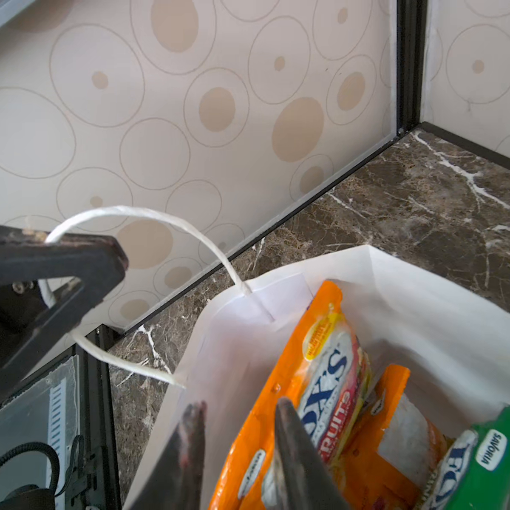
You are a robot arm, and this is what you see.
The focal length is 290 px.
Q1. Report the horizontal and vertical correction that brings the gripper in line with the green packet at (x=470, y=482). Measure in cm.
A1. 13.7 centimeters right, 10.0 centimeters down

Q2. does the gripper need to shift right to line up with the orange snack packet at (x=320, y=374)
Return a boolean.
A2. true

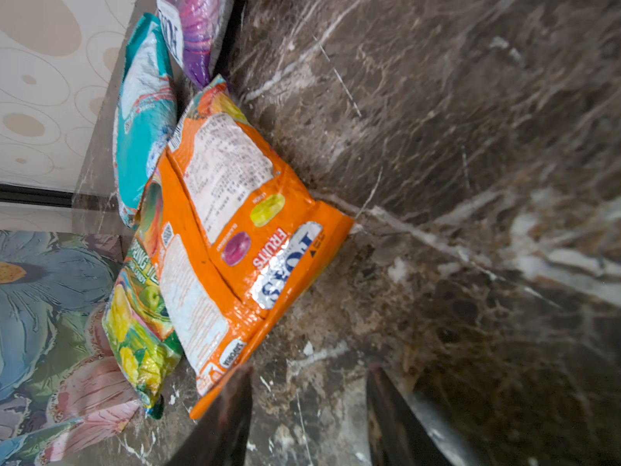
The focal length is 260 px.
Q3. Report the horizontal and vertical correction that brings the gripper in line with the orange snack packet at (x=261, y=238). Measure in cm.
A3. 2.0 centimeters left, 3.3 centimeters up

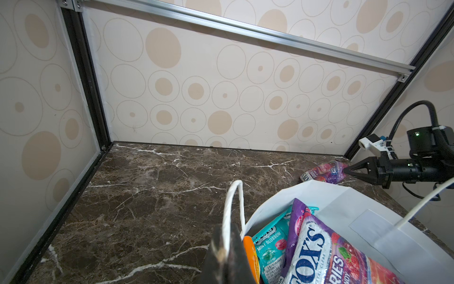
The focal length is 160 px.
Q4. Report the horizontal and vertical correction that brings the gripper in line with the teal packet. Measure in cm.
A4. 6.2 centimeters right, 11.3 centimeters down

